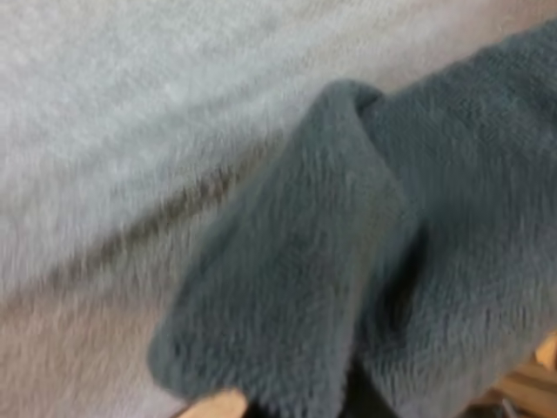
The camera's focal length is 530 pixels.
Say whether the spot at pixel (50, 353) sits closer to the lens than the spot at pixel (429, 28) does. (Y/N) -> Y.
Quick one: depth of the spot at pixel (265, 132) (cm)? Round it. -> 34 cm.
Give the depth of the spot at pixel (164, 222) relative to the camera. In cm, please. Round it. -> 32 cm.
Find out if the spot at pixel (97, 387) is farther than 19 cm from the camera
(Y/N) -> Y.
how far between the spot at pixel (50, 353) and the spot at pixel (265, 132)
In cm, please. Round it. -> 18 cm.
Determine whether the spot at pixel (47, 23) or the spot at pixel (339, 69) is closer to the camera. -> The spot at pixel (47, 23).
